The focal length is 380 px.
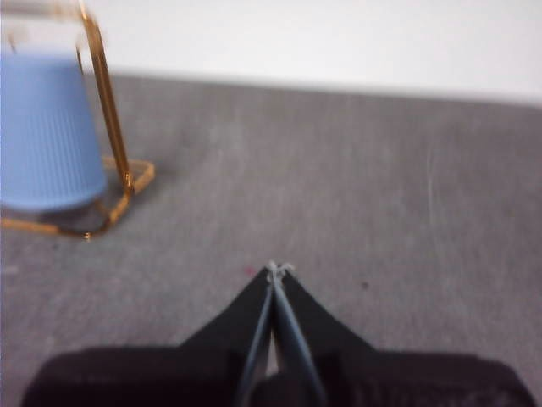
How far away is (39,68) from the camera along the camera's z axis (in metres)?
0.251

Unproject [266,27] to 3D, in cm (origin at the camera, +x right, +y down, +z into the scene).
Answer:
(-2.0, -31.1, 68.3)

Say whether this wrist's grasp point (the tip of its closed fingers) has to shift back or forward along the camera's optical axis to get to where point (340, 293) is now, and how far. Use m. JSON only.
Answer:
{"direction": "forward", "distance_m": 0.146}

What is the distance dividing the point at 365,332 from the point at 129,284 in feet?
0.556

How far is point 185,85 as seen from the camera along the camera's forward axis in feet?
2.212

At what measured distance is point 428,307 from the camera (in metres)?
0.274

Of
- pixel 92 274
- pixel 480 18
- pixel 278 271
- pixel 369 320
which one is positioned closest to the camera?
pixel 278 271

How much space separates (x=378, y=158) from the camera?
0.467 meters

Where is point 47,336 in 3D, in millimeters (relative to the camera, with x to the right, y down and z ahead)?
(-144, 84, 239)

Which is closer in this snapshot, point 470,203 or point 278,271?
point 278,271

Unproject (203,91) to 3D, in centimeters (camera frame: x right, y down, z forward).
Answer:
(-12.6, -19.0, 65.2)

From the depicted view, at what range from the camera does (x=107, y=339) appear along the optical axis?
0.785 ft

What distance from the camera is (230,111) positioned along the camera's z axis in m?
0.576

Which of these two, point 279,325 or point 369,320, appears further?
point 369,320

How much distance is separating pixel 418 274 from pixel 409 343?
0.226ft

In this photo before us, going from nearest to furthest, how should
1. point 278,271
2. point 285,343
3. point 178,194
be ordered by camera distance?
point 285,343, point 278,271, point 178,194

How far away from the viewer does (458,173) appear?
0.443m

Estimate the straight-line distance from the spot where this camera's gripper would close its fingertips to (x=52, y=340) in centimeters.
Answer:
18.3

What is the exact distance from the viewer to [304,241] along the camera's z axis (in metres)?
0.328

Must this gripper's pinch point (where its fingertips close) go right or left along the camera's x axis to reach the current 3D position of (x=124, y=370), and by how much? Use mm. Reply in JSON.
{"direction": "left", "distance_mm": 21}

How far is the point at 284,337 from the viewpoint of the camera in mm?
102

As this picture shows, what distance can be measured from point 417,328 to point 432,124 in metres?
0.392

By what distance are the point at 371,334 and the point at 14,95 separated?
0.281m

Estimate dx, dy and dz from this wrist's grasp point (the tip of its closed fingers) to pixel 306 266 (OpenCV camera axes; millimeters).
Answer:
(23, 25, 168)

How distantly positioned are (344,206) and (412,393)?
0.326 metres

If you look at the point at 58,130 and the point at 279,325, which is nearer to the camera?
the point at 279,325

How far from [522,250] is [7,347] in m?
0.391
